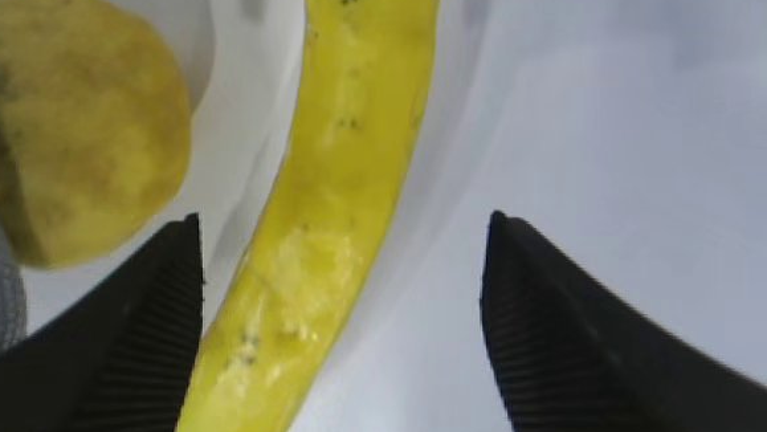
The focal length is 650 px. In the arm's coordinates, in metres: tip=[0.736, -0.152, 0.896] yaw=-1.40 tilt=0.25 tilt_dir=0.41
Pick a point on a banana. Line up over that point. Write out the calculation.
Banana: pixel (335, 125)
Going straight down, the gripper lands at: (347, 192)
Error right in the image ≈ -0.002 m
Error up in the image ≈ 0.017 m
Image right, in the arm's axes = (cos(yaw), sin(yaw)) = (cos(-1.40), sin(-1.40)) = (0.170, -0.985)
Image up, in the arm's axes = (-sin(yaw), cos(yaw)) = (0.985, 0.170)
Move = error right × image right + error up × image up = -0.002 × (0.170, -0.985) + 0.017 × (0.985, 0.170) = (0.016, 0.005) m
Goal = tip + move = (0.736, -0.152) + (0.016, 0.005) = (0.752, -0.147) m
Length of the move = √(0.016² + 0.005²) = 0.017 m
Lined up to begin with (within 0.02 m)? 0.017 < 0.02, so yes
